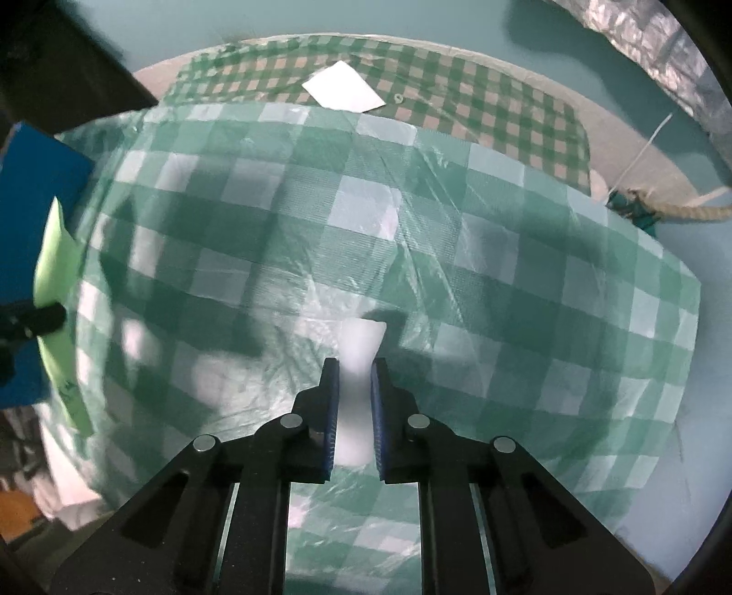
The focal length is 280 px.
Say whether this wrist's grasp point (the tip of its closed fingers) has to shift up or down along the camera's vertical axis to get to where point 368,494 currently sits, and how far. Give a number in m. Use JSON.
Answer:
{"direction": "down", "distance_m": 0.073}

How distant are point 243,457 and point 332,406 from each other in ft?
0.111

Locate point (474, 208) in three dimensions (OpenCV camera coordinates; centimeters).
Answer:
(6.4, -4.7, 13.6)

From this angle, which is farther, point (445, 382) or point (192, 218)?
point (192, 218)

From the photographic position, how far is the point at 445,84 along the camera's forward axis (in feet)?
1.565

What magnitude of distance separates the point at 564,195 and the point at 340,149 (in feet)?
0.458

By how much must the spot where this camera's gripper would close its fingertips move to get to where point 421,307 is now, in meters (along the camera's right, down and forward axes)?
(0.031, -0.031, 0.006)

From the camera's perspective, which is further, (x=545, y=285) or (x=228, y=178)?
(x=228, y=178)

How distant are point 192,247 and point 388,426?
0.486 ft

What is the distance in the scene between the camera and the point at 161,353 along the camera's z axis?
14.7 cm

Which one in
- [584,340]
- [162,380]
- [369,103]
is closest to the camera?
[584,340]

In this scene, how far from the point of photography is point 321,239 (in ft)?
0.468

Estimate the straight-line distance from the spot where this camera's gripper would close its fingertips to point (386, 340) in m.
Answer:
0.022

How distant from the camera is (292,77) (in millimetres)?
530

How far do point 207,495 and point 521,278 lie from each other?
0.159 metres

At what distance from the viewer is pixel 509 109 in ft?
1.519

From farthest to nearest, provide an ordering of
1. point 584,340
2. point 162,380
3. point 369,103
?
point 369,103 → point 162,380 → point 584,340

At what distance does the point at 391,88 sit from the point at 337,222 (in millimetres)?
548

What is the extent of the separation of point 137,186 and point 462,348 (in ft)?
0.826

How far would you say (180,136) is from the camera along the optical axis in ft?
0.522

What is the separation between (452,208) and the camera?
13.7cm

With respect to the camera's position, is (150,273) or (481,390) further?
(150,273)

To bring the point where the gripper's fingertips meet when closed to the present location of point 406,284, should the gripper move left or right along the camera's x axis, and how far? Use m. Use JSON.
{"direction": "right", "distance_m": 0.025}

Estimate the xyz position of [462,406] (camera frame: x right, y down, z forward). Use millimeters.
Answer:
(55, 56, 129)

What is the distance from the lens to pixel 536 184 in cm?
13.3

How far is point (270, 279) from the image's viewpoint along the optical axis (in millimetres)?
144

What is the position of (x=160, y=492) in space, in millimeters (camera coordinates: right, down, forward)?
(-45, 46, 42)
